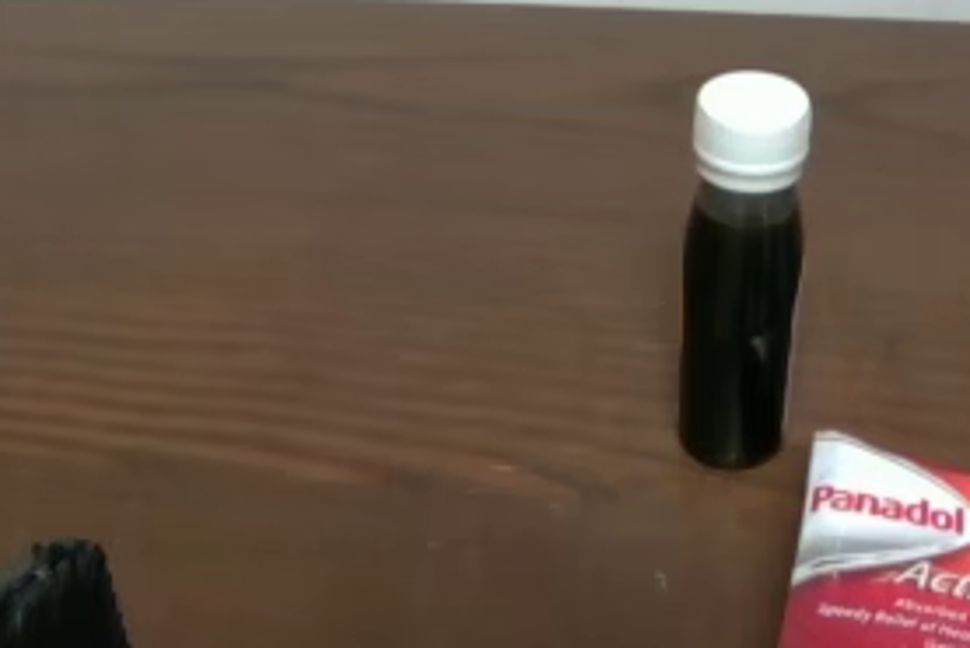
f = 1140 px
> Is the white cap @ (751, 110) narrower than a width of 1 cm? Return JSON.
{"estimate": false}
> Does the white cap @ (751, 110) need moving right or left to be centred horizontally in the frame? Return JSON.
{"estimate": "left"}
